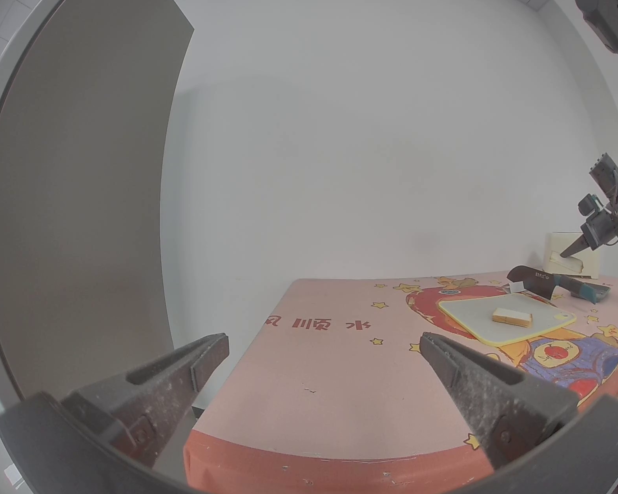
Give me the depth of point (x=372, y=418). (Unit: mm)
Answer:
Maybe 153 mm.
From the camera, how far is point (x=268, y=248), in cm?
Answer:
70.3 cm or so.
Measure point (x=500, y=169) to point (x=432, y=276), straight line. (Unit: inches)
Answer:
Roughly 21.6 in in a straight line.
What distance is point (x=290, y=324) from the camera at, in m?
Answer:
About 0.366 m.
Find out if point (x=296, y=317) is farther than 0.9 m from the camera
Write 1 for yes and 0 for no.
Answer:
0
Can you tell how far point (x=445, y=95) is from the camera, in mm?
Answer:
Estimated at 605 mm.
